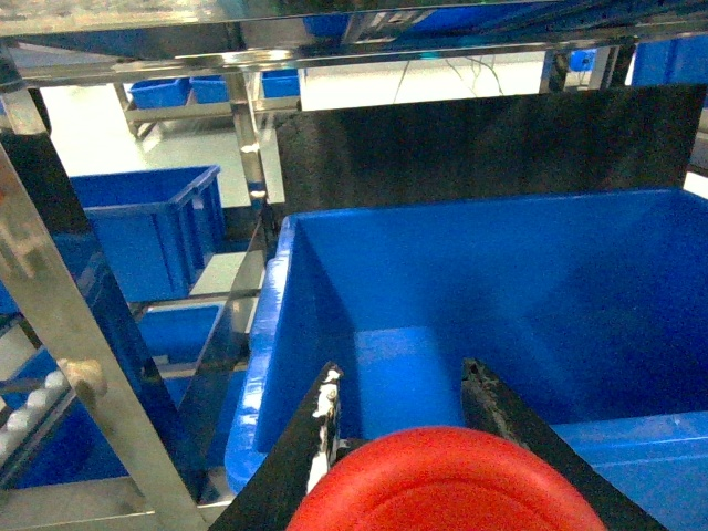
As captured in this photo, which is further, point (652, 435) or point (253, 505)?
point (652, 435)

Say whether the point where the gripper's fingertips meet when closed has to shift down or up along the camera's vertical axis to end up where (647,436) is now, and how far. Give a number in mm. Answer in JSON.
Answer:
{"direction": "down", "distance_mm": 56}

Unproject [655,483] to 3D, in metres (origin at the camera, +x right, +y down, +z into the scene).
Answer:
(0.156, 0.112, 0.242)

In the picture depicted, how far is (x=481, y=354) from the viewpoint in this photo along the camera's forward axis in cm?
53.8

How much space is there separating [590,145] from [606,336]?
0.759 feet

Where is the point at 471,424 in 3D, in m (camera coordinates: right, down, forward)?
(0.022, 0.031, 0.093)

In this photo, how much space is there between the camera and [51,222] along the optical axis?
8.92 inches

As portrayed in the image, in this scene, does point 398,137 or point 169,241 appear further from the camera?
point 169,241

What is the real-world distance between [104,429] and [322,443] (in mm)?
311

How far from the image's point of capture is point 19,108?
211mm

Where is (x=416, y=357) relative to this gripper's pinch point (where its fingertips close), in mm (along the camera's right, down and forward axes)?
(51, 75, 437)

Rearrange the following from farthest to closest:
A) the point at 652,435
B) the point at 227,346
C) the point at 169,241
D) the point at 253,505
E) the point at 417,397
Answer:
the point at 169,241, the point at 227,346, the point at 417,397, the point at 652,435, the point at 253,505

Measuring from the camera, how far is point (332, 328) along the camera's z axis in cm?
57.7

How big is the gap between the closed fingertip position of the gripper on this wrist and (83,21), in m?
0.197

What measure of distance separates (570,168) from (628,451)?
0.390 m

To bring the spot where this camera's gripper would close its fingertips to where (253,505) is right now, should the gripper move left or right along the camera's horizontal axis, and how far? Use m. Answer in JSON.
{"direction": "left", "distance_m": 0.024}

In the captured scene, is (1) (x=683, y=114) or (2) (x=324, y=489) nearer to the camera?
(2) (x=324, y=489)

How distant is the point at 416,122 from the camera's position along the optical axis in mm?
491

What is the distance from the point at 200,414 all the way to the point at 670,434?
1.299 ft

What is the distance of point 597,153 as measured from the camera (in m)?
0.521

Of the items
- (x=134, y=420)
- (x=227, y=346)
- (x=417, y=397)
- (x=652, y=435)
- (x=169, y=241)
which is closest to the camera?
(x=652, y=435)

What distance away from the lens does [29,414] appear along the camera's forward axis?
0.512 metres

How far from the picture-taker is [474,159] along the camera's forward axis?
1.679ft

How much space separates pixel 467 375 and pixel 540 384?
1.440 feet

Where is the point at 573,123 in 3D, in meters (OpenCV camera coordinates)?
(0.233, -0.172, 0.504)

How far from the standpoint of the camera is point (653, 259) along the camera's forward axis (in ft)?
1.818

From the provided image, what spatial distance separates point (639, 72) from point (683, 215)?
667 millimetres
